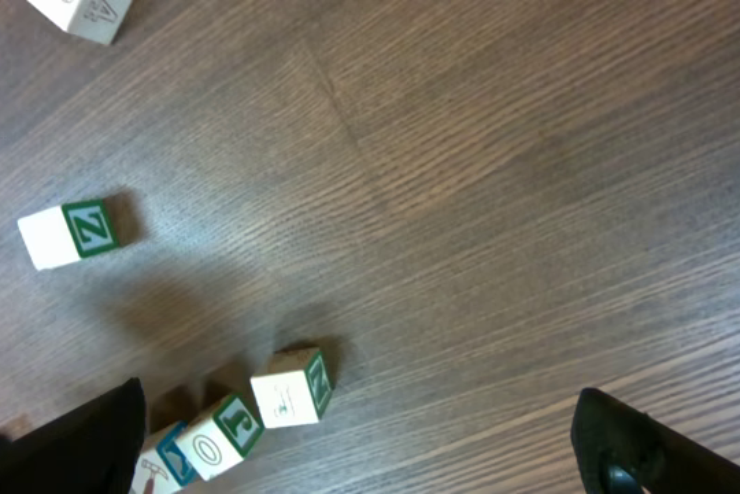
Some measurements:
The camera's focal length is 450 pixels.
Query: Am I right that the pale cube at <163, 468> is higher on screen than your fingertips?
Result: No.
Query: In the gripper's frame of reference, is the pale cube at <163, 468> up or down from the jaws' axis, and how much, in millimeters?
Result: The up/down offset of the pale cube at <163, 468> from the tool axis, in the tool frame, is 142 mm down.
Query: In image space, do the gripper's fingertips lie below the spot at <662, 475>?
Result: No.
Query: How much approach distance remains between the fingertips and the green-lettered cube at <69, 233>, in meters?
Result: About 0.136 m.
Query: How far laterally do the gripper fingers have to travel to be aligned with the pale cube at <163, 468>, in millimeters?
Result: Roughly 109 mm left for the pale cube at <163, 468>.
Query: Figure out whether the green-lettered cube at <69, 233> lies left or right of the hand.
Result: That's left.
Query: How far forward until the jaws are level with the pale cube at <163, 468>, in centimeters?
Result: 9.8 cm or so.
